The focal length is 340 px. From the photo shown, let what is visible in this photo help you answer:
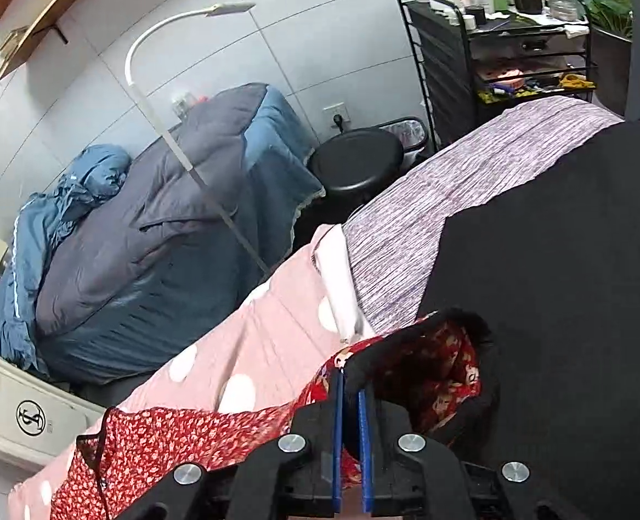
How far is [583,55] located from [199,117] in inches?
47.15

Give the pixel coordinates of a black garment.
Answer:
(623, 329)

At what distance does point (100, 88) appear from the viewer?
1051 millimetres

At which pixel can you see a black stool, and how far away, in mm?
(354, 159), 1009 mm

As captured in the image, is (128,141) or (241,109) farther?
(128,141)

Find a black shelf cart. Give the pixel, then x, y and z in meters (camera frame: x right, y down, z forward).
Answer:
(513, 44), at (0.543, -0.654, 0.713)

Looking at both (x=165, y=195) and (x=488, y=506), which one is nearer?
(x=488, y=506)

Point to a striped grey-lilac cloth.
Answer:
[458, 181]

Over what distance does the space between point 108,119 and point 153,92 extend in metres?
0.268

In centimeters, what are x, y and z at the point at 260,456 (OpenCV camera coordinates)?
(-1.5, 4.6, 6.9)

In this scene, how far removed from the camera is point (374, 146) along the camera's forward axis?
1.011 metres

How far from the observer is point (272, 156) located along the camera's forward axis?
78.7cm

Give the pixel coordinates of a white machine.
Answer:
[9, 417]

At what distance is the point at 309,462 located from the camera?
0.236ft

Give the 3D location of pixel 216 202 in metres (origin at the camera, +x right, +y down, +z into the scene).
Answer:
(-0.221, -0.126, 0.694)

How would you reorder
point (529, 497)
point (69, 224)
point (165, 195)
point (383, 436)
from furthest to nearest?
point (69, 224)
point (165, 195)
point (383, 436)
point (529, 497)

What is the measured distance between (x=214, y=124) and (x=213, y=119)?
4.0 cm

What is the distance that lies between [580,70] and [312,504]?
3.998 feet

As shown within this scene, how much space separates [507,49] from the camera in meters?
0.731

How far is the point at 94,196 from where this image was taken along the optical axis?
3.798 feet

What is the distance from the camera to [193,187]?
0.708 meters

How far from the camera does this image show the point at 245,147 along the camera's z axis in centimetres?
74.9
